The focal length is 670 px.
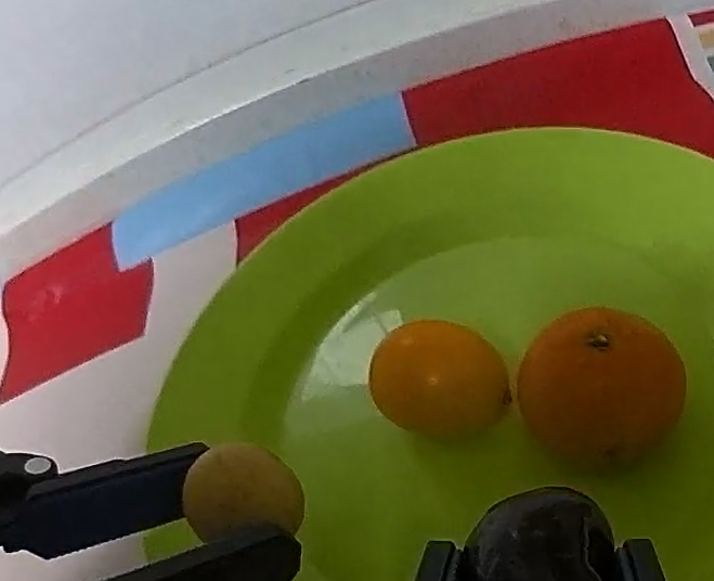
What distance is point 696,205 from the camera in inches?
7.58

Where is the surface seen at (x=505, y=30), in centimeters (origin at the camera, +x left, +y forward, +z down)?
(-6.1, 28.2, -11.9)

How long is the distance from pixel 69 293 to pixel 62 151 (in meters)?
0.07

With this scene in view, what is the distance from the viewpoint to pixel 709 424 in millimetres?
152

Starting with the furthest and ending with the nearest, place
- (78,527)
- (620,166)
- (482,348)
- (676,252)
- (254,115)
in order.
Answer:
(254,115), (620,166), (676,252), (482,348), (78,527)

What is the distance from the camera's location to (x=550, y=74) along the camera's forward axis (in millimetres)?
276

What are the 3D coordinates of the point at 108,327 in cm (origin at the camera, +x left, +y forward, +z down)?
(11.8, 29.9, 1.4)

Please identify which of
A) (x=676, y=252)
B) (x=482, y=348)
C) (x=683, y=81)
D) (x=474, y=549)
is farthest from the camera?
(x=683, y=81)

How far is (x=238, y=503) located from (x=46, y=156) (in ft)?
0.85

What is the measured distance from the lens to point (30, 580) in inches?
8.76

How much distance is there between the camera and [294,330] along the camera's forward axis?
0.23 m

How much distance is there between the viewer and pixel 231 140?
0.31 m

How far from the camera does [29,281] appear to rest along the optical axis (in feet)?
1.12

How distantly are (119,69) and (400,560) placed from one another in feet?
0.84

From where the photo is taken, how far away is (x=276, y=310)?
236mm

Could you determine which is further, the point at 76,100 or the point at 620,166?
the point at 76,100

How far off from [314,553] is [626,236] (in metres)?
0.14

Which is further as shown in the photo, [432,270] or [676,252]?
[432,270]

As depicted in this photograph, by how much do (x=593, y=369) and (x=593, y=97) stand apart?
6.39 inches

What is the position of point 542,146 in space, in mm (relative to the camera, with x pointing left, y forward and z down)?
(-66, 235, -54)

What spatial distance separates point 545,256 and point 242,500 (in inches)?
5.02

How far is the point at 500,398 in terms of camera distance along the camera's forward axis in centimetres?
16.8

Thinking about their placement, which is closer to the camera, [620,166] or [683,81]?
[620,166]
